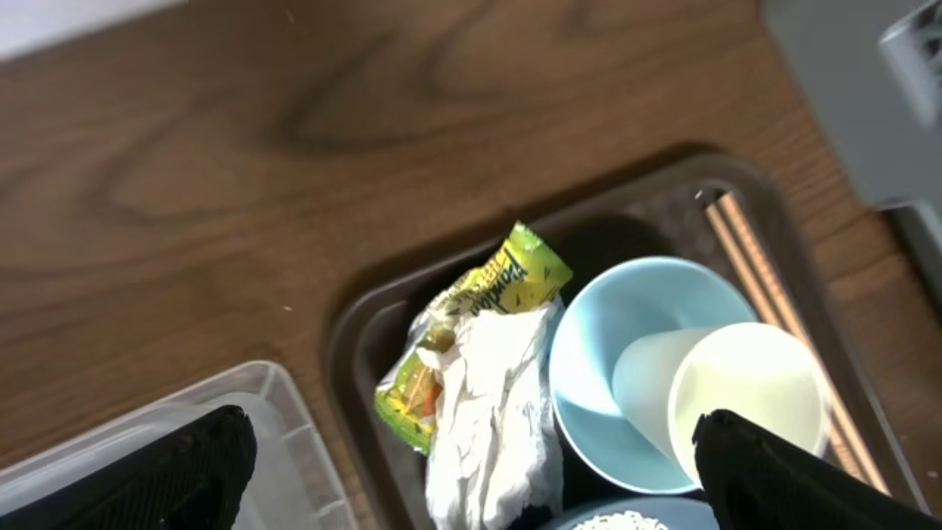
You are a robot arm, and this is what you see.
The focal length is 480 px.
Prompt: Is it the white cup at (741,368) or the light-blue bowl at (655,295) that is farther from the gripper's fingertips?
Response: The light-blue bowl

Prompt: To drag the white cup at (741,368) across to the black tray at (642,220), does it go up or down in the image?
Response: Up

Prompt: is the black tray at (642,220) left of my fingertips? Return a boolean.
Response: False

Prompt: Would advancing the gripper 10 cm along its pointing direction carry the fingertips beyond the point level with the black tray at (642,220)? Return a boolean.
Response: False

